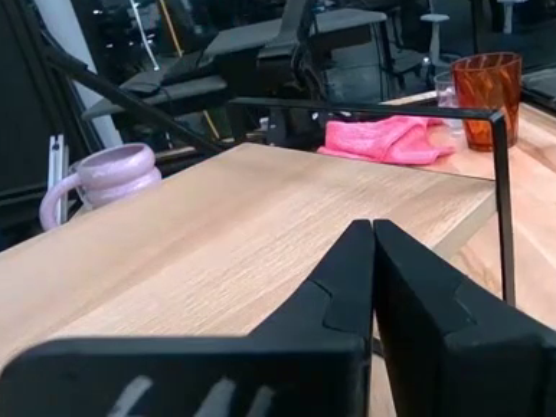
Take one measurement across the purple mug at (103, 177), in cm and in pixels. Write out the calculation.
True size: about 13.1 cm
Edges: (41, 204), (153, 156)
Size in pixels = sqrt((153 - 41)^2 + (204 - 156)^2) = 122 px
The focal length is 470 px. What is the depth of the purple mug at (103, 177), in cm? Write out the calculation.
Distance = focal length * true size / size in pixels = 470 * 13.1 / 122 = 50.5 cm
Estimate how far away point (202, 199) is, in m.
0.261
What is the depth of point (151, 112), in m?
0.758
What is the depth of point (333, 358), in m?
0.035
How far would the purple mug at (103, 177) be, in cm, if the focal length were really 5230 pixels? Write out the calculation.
Distance = focal length * true size / size in pixels = 5230 * 13.1 / 122 = 561.6 cm
